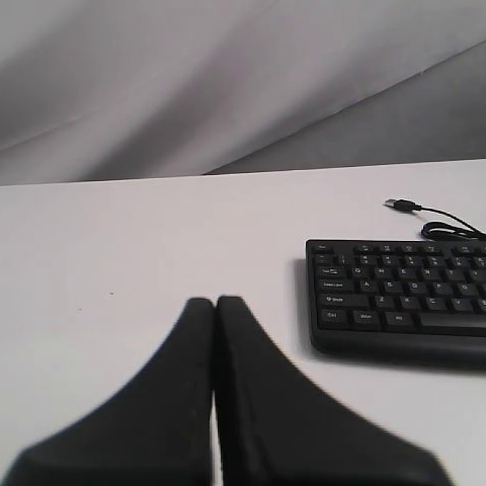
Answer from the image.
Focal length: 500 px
Is the keyboard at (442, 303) inside 100 millimetres of the manipulator's finger tips? No.
